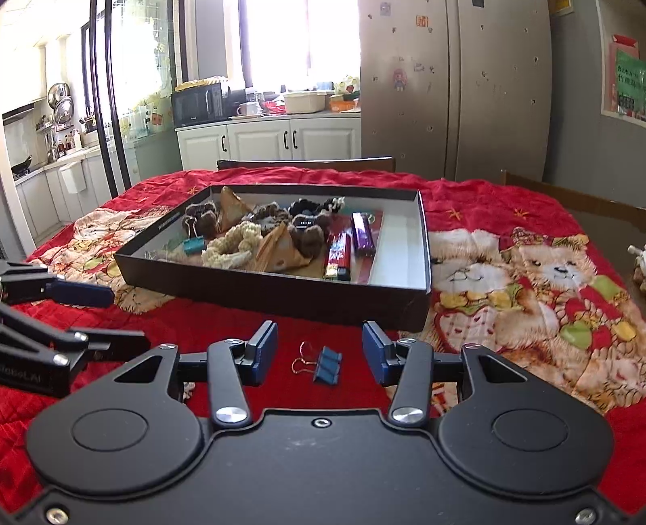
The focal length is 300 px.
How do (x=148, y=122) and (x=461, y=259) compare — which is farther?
(x=148, y=122)

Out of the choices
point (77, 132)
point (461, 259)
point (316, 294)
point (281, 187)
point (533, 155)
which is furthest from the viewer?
point (77, 132)

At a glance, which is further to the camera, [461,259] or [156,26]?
[156,26]

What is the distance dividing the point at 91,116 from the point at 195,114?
2048 millimetres

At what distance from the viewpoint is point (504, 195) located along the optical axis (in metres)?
0.456

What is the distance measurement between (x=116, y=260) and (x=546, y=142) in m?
1.600

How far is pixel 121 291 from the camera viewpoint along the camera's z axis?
11.06 inches

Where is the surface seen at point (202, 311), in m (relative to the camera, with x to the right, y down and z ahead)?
(-0.108, 0.052, 0.258)

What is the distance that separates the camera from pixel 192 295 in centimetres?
26.7

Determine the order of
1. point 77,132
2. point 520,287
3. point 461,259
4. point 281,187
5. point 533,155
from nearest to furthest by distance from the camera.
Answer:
point 520,287
point 461,259
point 281,187
point 533,155
point 77,132

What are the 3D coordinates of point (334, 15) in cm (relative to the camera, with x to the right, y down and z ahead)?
(10.1, -170.6, 165.4)

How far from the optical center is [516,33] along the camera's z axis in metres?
0.840

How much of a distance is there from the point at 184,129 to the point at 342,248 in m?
2.052

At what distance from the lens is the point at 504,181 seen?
0.557m

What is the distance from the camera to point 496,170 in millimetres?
1192

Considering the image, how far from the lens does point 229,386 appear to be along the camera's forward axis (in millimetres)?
66

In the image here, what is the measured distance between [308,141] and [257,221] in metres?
1.494

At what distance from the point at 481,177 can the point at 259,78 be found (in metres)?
1.778

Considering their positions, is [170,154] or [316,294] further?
[170,154]

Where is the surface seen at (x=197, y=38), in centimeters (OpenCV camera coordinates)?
(-101.2, -176.7, 184.0)

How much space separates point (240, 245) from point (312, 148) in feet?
5.177

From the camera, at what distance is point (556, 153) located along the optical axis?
105.7 centimetres

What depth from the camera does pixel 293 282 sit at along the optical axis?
0.225 meters
